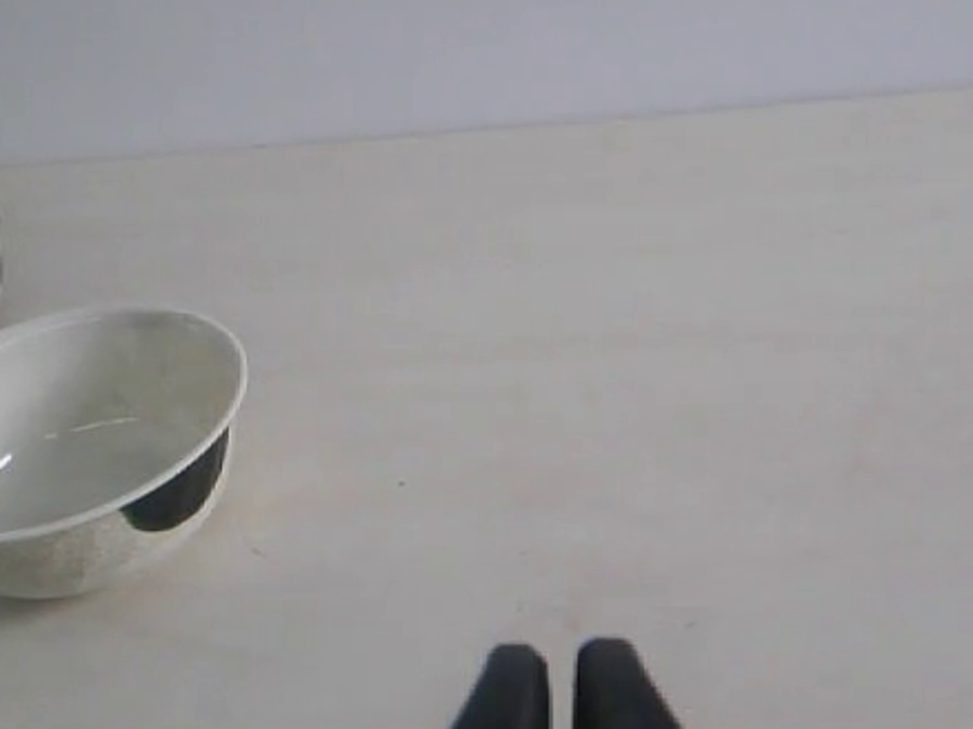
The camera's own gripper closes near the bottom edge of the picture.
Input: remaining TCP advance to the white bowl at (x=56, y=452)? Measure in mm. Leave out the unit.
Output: 284
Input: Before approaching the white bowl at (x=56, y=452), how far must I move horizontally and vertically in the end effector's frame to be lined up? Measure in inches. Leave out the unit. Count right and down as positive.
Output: (-7.3, 3.1)
